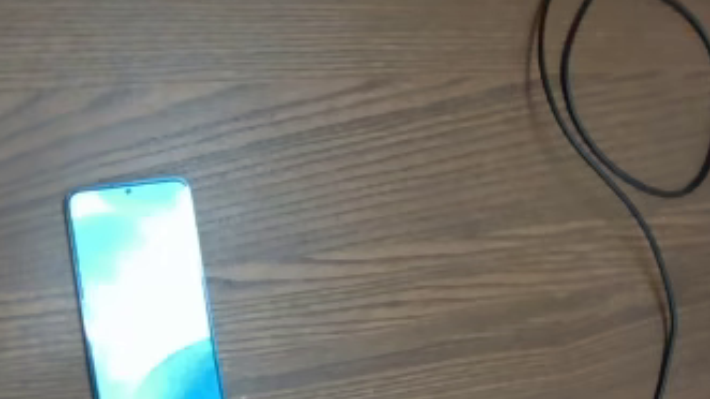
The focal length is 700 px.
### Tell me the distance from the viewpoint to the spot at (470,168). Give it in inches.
roughly 21.0 inches

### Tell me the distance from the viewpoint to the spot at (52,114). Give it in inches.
roughly 16.1 inches

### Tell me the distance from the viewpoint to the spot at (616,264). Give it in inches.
roughly 22.8 inches

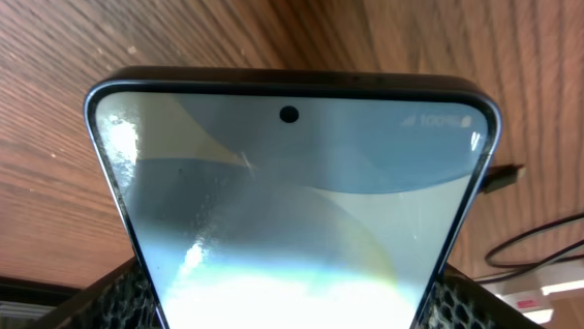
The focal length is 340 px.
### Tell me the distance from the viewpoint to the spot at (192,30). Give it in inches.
roughly 4.2 inches

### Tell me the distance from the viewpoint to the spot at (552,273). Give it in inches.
roughly 16.4 inches

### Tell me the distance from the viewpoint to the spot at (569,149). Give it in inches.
roughly 7.3 inches

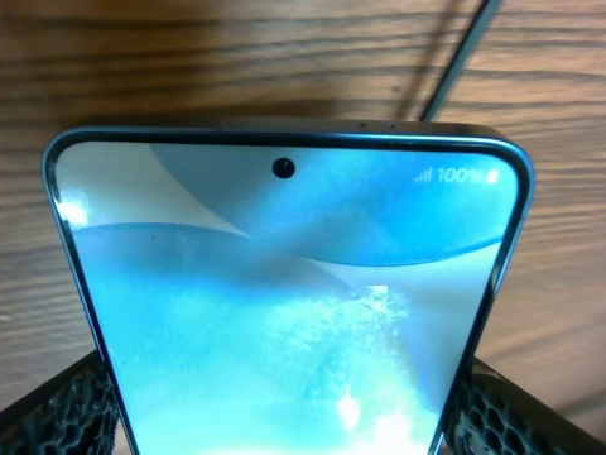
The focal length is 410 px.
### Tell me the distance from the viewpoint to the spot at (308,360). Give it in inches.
roughly 3.2 inches

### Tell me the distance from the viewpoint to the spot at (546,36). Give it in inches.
roughly 4.8 inches

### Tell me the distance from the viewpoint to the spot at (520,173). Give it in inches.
roughly 2.5 inches

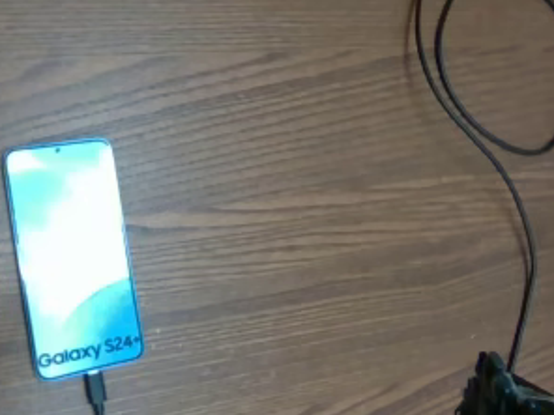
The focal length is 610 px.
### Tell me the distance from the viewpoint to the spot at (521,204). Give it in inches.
roughly 24.1 inches

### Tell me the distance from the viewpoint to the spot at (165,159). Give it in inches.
roughly 17.7 inches

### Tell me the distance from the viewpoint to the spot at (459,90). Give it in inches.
roughly 23.3 inches

